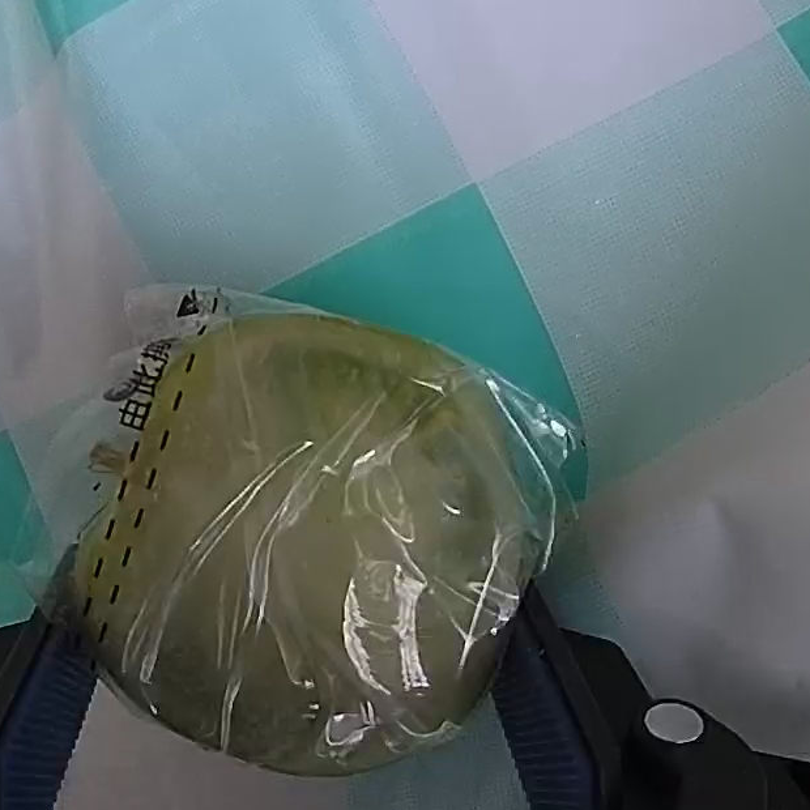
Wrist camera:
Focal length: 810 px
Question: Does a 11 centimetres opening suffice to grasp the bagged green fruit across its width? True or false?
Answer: True.

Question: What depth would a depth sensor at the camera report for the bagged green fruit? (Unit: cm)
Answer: 10

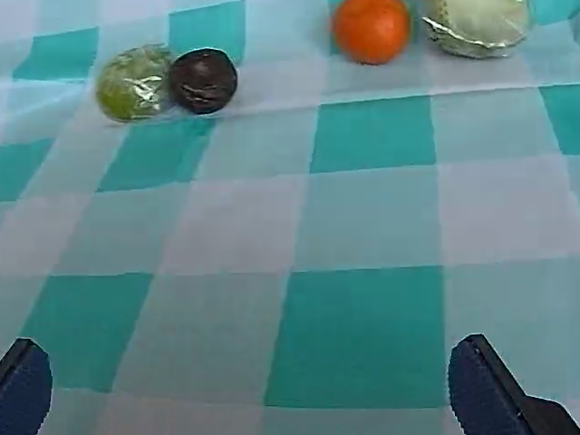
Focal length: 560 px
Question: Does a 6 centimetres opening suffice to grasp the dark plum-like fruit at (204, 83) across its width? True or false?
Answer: True.

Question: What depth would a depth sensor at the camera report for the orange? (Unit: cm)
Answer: 29

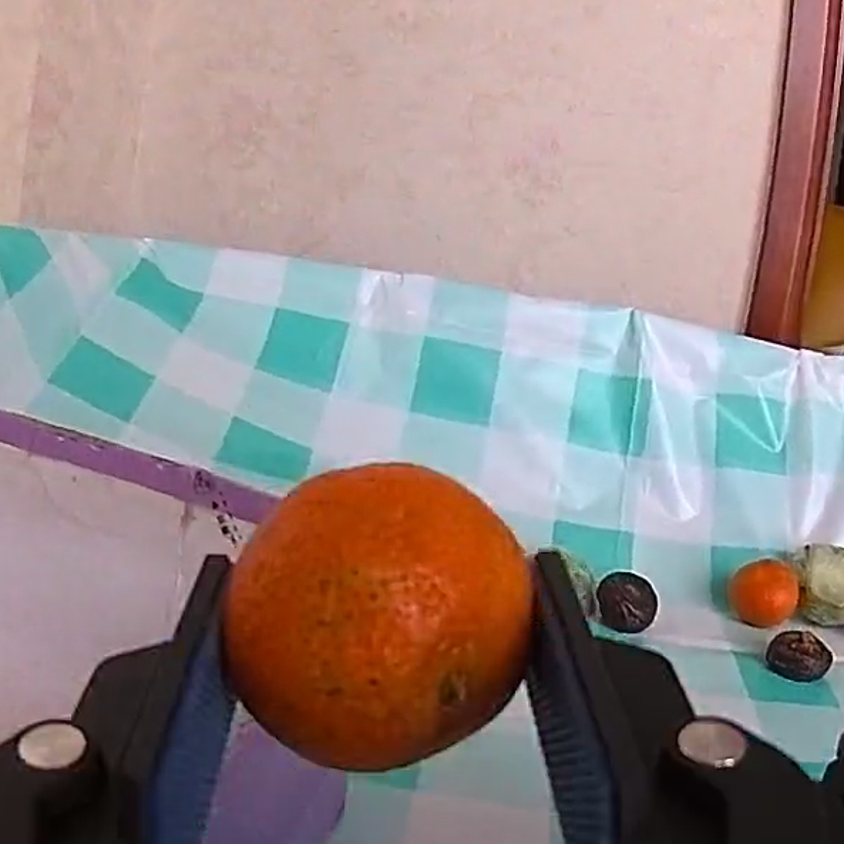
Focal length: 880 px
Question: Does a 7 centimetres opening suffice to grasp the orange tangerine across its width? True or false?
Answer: True.

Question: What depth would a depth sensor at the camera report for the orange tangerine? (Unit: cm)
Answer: 10

